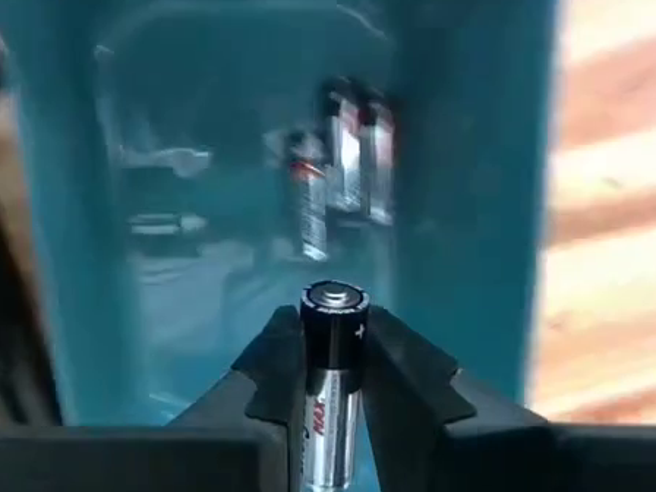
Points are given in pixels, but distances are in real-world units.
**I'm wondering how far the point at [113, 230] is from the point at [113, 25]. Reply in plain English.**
A straight line from the point at [113, 25] to the point at [113, 230] would be 7.7 centimetres long.

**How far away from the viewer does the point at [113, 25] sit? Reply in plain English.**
Measured from the camera, the point at [113, 25] is 16.9 centimetres away.

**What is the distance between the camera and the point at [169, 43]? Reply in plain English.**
Along the camera's viewing axis, the point at [169, 43] is 17.5 centimetres out.

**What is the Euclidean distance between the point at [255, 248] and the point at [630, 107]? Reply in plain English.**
A string stretched from the point at [255, 248] to the point at [630, 107] would measure 17.7 centimetres.

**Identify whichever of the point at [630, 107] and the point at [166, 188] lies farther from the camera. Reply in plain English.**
Comparing how far the point at [630, 107] and the point at [166, 188] are from the camera, the farther is the point at [630, 107].

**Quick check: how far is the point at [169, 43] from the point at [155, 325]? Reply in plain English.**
Going straight from the point at [169, 43] to the point at [155, 325] covers 11.5 centimetres.

